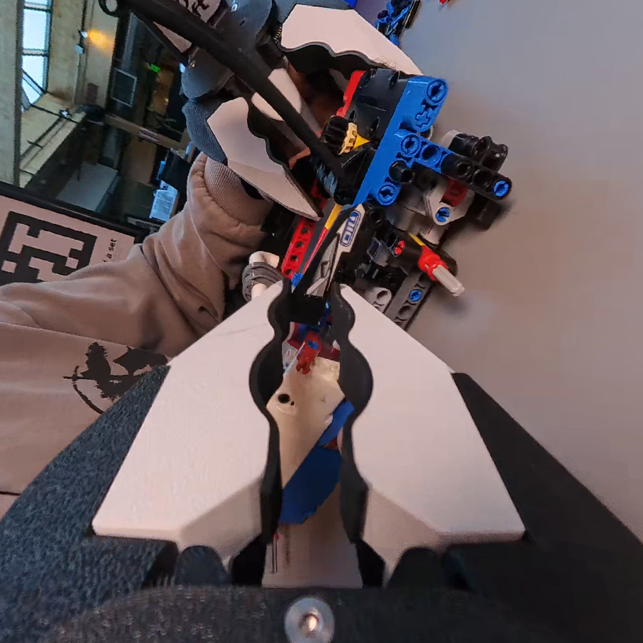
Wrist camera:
i need the depth for the grey table at (629, 257)
Measure in millimetres. Format: JSON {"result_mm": 108}
Could you check if point (354, 16) is closer to the camera than 500 mm? Format: JSON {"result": true}
How much further away from here is point (93, 273) than point (526, 374) in millimetres? Format: JSON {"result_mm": 335}
